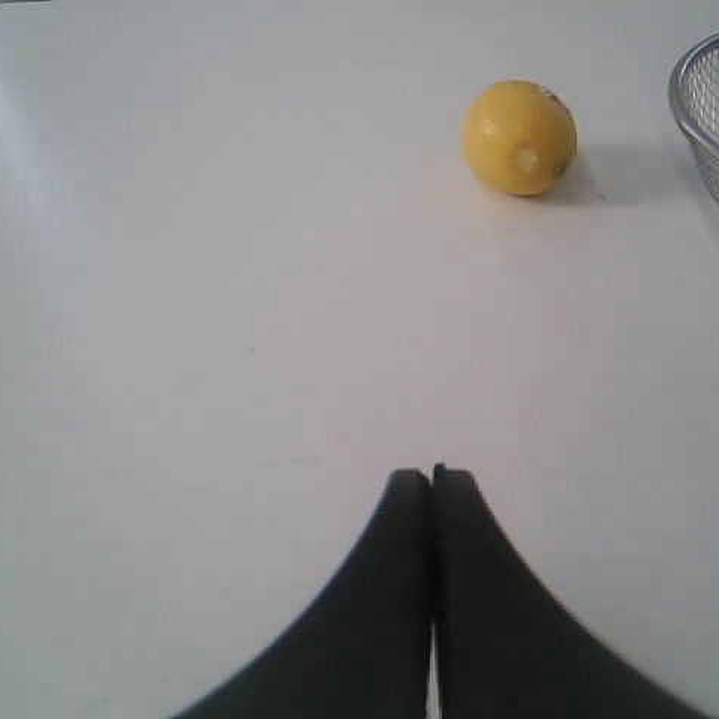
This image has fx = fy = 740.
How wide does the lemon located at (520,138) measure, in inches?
about 2.2 inches
